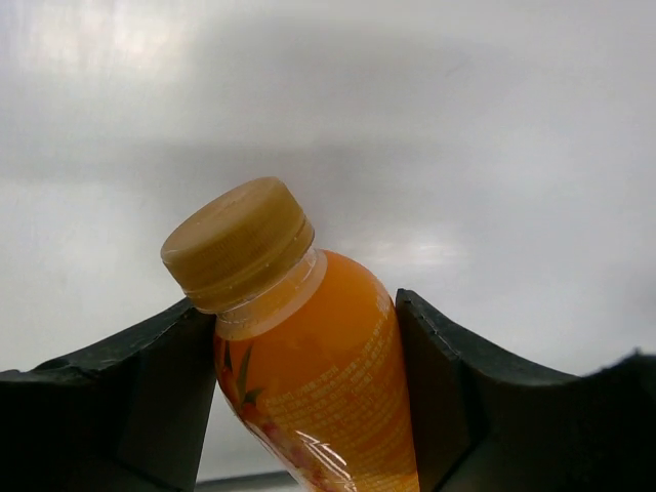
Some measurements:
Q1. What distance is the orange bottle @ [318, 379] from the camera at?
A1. From where the picture was taken, the orange bottle @ [318, 379] is about 10.0 centimetres away.

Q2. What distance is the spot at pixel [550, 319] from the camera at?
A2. From where the picture was taken, the spot at pixel [550, 319] is about 30.7 centimetres away.

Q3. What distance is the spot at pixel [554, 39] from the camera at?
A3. From where the picture was taken, the spot at pixel [554, 39] is about 22.2 centimetres away.

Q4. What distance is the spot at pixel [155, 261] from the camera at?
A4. From where the picture was taken, the spot at pixel [155, 261] is about 21.5 centimetres away.

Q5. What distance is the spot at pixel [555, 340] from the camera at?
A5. From where the picture was taken, the spot at pixel [555, 340] is about 31.7 centimetres away.

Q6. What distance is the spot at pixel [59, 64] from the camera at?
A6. From where the picture was taken, the spot at pixel [59, 64] is about 17.2 centimetres away.

